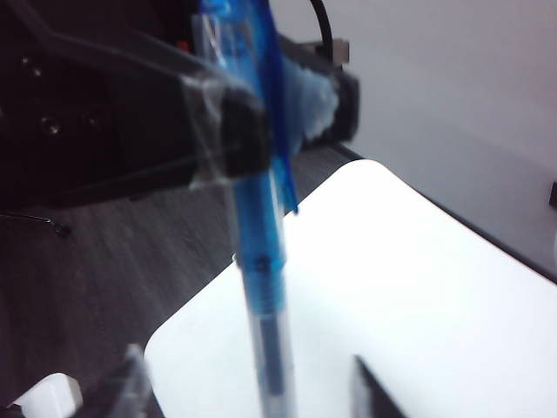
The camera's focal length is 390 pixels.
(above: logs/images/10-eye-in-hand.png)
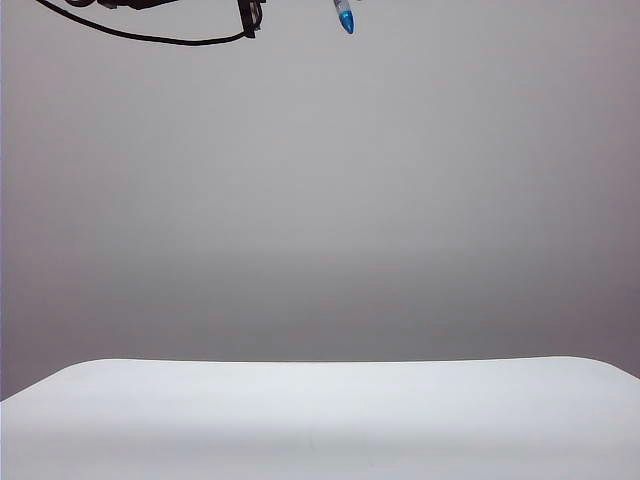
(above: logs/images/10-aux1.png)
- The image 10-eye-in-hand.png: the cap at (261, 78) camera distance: 3 inches.
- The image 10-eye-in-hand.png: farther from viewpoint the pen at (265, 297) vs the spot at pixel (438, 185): The spot at pixel (438, 185).
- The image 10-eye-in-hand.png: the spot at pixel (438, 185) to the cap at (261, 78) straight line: 50 inches.
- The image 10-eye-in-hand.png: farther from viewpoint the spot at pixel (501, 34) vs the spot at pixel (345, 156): The spot at pixel (345, 156).
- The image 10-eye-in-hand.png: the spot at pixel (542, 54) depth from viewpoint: 27 inches.
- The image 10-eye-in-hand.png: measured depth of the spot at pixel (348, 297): 21 inches.
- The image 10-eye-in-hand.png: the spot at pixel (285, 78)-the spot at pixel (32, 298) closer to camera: The spot at pixel (285, 78).
